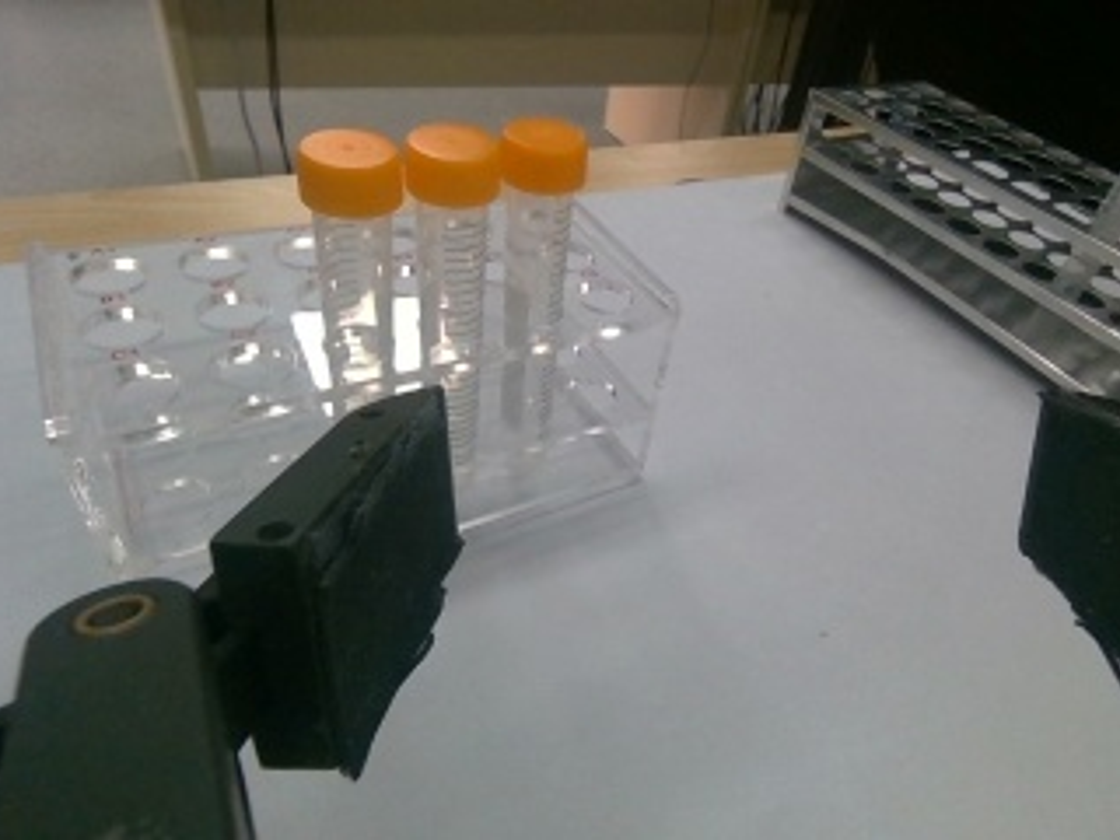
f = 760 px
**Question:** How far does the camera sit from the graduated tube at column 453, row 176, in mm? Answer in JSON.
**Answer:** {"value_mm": 164}

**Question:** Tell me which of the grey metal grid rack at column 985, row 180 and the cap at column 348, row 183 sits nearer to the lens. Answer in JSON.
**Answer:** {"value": "cap"}

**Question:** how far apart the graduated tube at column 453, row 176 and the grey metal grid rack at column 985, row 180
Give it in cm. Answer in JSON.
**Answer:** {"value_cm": 28.2}

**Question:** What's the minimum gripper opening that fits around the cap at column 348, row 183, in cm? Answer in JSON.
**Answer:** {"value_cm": 2.0}

